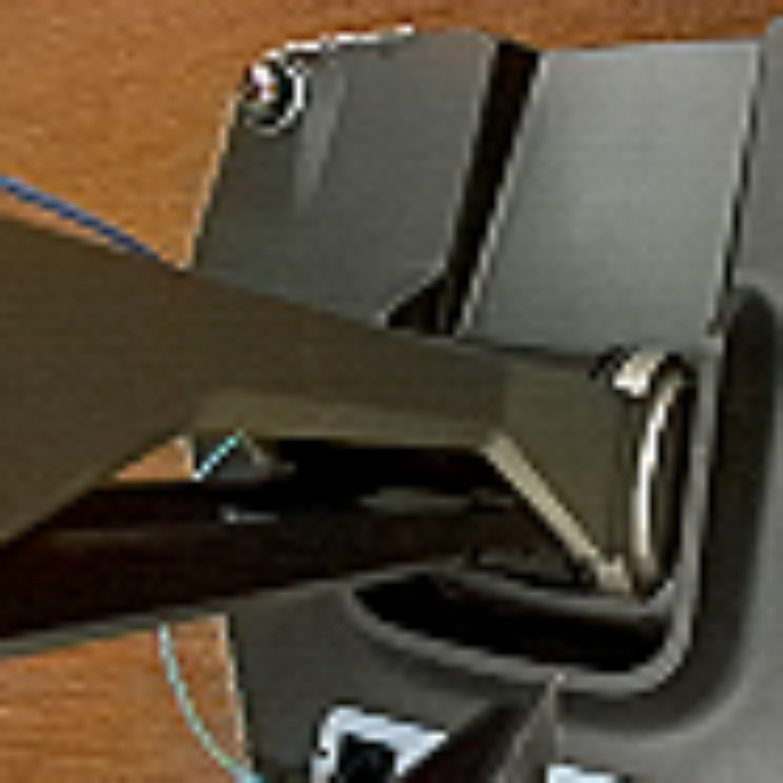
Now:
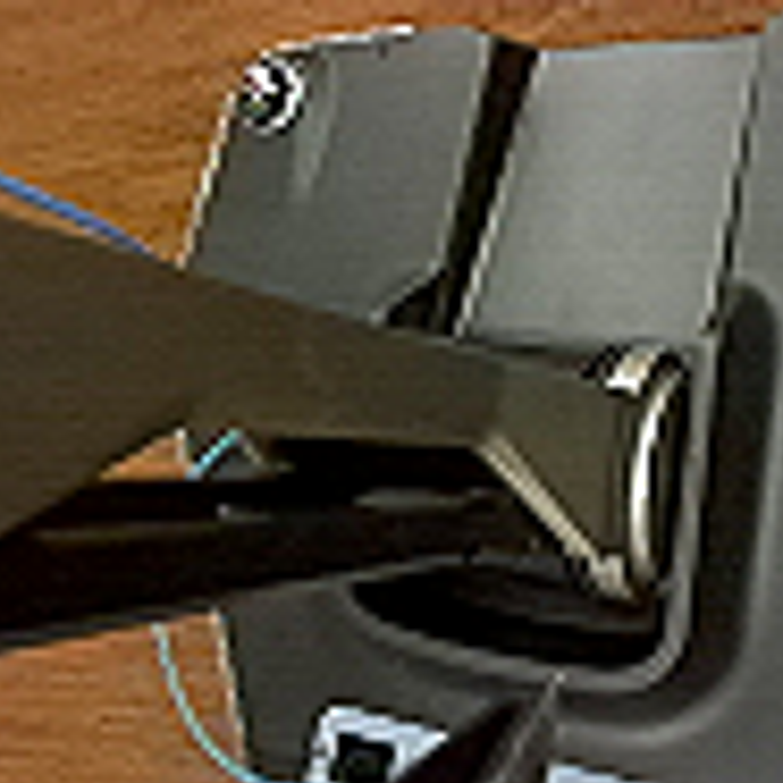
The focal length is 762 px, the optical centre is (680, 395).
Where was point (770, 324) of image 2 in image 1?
[773, 325]
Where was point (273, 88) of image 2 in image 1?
[276, 88]
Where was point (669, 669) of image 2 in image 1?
[675, 669]
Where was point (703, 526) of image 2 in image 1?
[707, 528]
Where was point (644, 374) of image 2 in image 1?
[650, 375]
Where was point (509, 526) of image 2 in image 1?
[514, 526]
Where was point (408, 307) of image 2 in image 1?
[413, 307]
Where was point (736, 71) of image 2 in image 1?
[737, 72]
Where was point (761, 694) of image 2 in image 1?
[765, 697]
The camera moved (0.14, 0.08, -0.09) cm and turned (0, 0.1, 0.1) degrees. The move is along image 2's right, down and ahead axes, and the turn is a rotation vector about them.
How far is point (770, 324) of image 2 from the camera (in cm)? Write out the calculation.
Same point in image 1: (773, 325)
Lens distortion: small
Without the rotation = (773, 325) rotated by (0, -0.1, -0.1) degrees = (772, 325)
Disparity in x = 772 − 770 = 2 px, too small to triangulate
Estimated depth ≈ 42.1 cm
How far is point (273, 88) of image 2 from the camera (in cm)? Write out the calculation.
Same point in image 1: (276, 88)
Lens distortion: small
Without the rotation = (276, 88) rotated by (0, -0.1, -0.1) degrees = (274, 88)
Disparity in x = 274 − 273 = 1 px, too small to triangulate
Estimated depth ≈ 55.7 cm
